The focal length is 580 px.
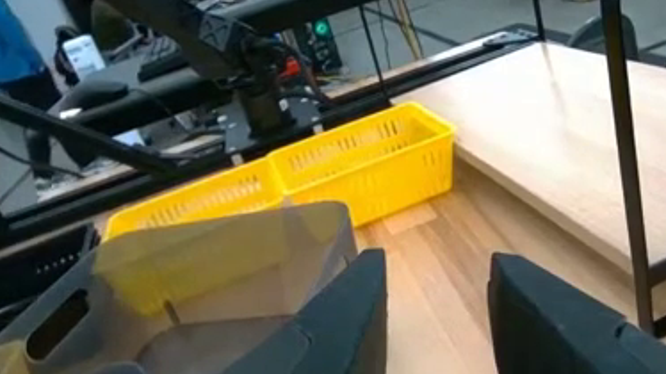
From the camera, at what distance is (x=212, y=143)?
81.5cm

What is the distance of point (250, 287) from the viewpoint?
42.3 cm

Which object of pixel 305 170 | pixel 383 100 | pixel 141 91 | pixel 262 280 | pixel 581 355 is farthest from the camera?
pixel 141 91

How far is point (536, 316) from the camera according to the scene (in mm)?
80

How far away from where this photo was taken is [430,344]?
341 millimetres

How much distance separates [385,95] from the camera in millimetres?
754

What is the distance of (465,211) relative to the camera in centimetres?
46.5

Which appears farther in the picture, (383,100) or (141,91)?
(141,91)

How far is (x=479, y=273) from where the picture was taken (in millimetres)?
385

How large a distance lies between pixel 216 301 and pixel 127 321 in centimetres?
6.5

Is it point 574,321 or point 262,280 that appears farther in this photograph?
point 262,280

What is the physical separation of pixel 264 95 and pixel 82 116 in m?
0.405

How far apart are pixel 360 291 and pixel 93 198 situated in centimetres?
71.8

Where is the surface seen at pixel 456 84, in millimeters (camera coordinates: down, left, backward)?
(-111, -136, -616)

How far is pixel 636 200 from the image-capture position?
0.789 feet

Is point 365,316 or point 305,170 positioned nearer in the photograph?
point 365,316

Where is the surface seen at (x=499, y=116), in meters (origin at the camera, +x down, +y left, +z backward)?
(-0.062, -0.149, -0.500)

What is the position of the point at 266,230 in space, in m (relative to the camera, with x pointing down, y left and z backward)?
(0.030, 0.044, -0.404)

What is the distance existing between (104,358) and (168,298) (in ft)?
0.186

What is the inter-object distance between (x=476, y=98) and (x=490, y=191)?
0.399ft

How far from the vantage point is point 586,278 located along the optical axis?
1.134ft

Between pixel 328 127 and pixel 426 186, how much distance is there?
0.270 m

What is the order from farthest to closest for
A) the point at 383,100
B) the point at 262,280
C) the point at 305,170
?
the point at 383,100 > the point at 305,170 > the point at 262,280
